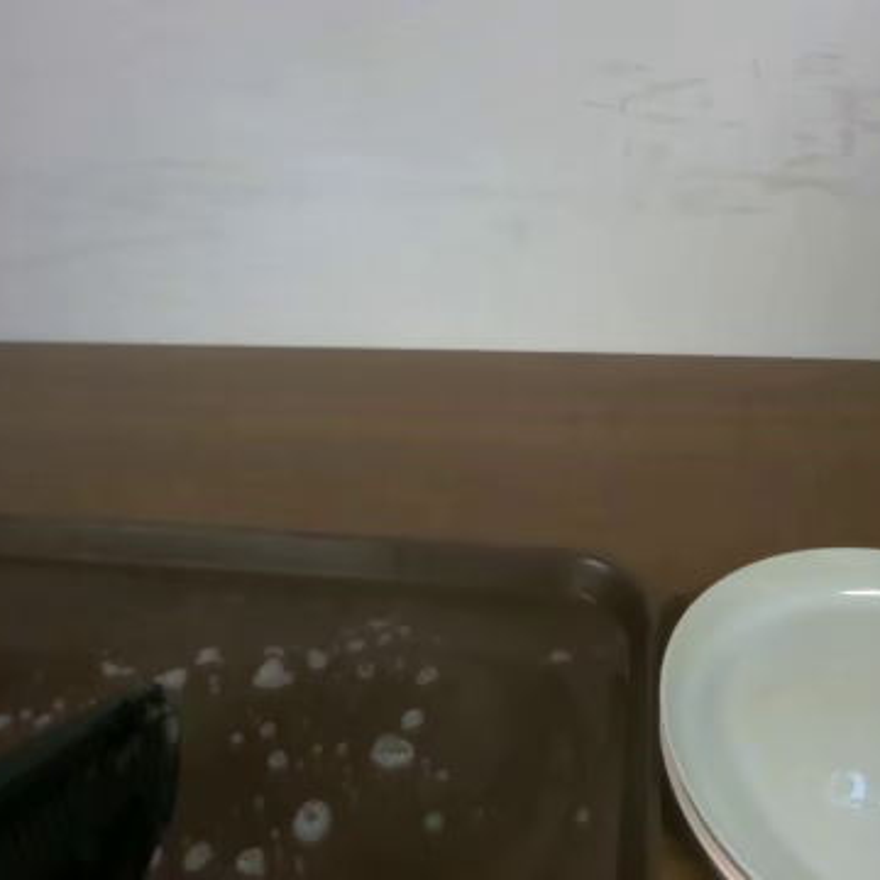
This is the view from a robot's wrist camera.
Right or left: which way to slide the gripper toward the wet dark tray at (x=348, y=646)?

left

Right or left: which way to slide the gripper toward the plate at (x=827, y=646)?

right

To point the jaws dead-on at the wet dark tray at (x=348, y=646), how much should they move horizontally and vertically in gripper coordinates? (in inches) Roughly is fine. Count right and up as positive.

-4, -6

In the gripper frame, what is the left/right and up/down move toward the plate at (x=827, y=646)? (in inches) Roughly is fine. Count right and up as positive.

4, -6

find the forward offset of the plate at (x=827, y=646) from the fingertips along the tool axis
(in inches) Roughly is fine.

8

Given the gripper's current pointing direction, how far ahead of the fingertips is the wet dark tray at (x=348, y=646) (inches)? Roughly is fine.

8

